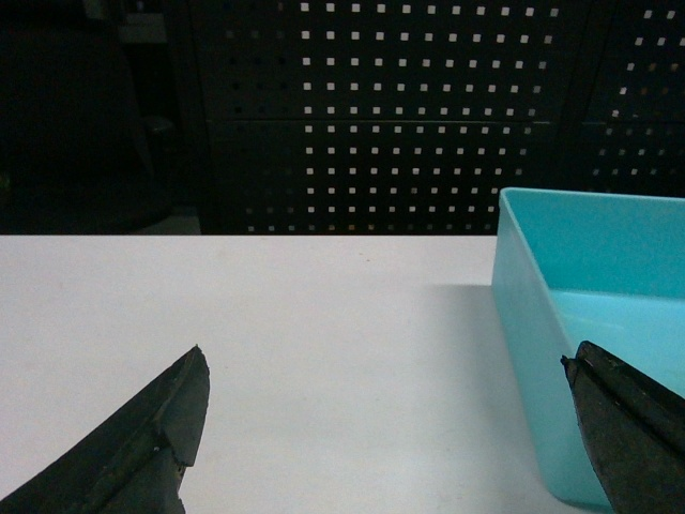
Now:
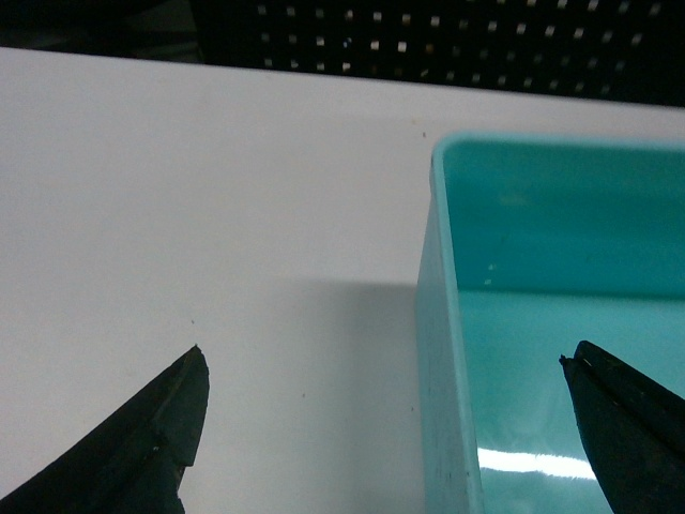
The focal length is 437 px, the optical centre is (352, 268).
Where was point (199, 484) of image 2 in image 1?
[257, 440]
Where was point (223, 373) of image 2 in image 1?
[268, 381]
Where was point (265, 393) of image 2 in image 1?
[297, 390]
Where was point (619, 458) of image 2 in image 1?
on the gripper
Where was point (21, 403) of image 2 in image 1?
hidden
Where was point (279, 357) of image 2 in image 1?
[304, 371]
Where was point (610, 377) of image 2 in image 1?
on the gripper
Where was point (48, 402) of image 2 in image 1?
hidden
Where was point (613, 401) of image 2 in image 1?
on the gripper
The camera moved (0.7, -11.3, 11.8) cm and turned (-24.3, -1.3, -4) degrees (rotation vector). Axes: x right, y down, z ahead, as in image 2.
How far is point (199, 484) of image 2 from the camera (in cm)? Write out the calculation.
In image 1: (257, 440)
Lens distortion: small
Corrected for the turn = (257, 440) rotated by (24.3, 1.3, 4) degrees = (269, 240)
Disparity in y = 240 − 484 = -244 px
Pixels from centre = 240 − 268 = -28 px
Depth = (focal length × move down − pixels from centre × move ahead) / disparity = (437 × (-11.3) − (-28) × 11.8) / (-244) = (-4938.1 − (-330.4)) / (-244) = -4607.7 / (-244) = 18.9 cm
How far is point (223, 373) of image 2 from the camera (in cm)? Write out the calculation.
In image 1: (268, 381)
Lens distortion: small
Corrected for the turn = (268, 381) rotated by (24.3, 1.3, 4) degrees = (278, 187)
Disparity in y = 187 − 373 = -186 px
Pixels from centre = 187 − 268 = -81 px
Depth = (focal length × move down − pixels from centre × move ahead) / disparity = (437 × (-11.3) − (-81) × 11.8) / (-186) = (-4938.1 − (-955.8)) / (-186) = -3982.3 / (-186) = 21.4 cm
